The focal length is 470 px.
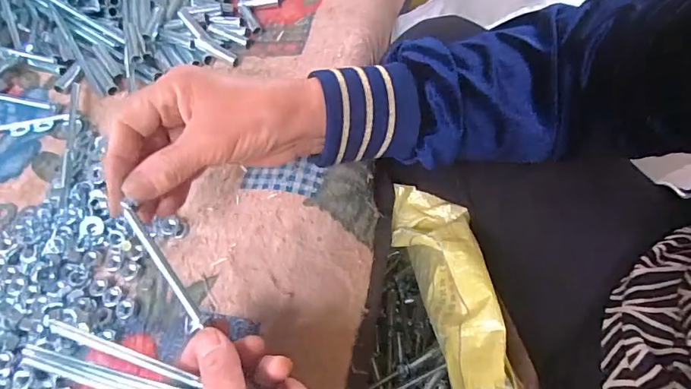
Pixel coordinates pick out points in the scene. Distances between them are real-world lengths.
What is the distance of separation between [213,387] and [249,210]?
15.9cm

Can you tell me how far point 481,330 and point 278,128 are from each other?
19.8 centimetres

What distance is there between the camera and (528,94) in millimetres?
317

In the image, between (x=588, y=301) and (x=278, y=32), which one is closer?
(x=588, y=301)

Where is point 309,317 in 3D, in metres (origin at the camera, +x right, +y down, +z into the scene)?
(-0.026, 0.088, 0.338)

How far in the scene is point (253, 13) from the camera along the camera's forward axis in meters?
0.504

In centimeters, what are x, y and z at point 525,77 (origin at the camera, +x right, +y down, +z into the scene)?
(12.0, -7.9, 31.7)

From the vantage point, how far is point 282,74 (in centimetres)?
44.6

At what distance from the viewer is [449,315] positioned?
36.9 cm

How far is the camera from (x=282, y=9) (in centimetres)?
50.6

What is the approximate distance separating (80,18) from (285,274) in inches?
14.10

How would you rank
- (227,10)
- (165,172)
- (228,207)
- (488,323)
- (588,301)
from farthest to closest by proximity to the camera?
(227,10) > (588,301) > (228,207) > (488,323) > (165,172)

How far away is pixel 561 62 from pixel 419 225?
0.201 metres

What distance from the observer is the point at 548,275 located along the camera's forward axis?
1.413ft

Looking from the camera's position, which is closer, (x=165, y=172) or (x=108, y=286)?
(x=165, y=172)

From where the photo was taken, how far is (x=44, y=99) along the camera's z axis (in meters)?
0.446

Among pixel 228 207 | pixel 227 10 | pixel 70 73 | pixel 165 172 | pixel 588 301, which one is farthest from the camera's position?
pixel 227 10

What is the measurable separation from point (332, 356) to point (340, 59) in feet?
0.886

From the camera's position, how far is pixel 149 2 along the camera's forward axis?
19.62 inches

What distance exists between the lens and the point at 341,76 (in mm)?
300

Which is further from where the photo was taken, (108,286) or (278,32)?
(278,32)

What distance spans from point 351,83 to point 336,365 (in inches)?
7.96

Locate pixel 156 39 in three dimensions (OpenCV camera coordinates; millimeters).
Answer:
(-189, -155, 473)
